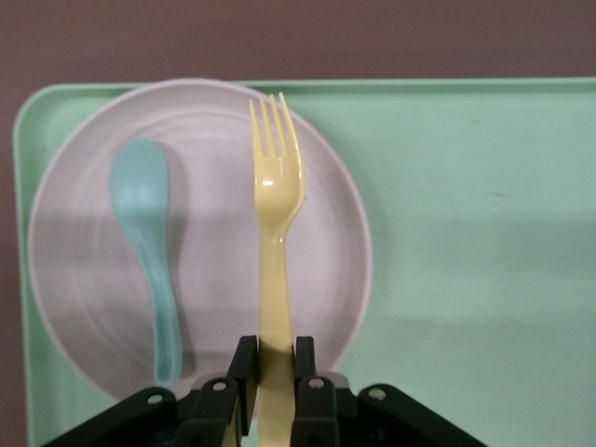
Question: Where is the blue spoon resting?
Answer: The blue spoon is on the round, pale plate.

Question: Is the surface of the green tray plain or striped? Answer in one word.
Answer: Plain

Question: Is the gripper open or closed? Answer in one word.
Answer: Closed

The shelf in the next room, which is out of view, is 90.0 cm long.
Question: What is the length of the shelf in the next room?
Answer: 90.0 cm

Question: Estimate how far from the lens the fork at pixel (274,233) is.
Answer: 158 millimeters

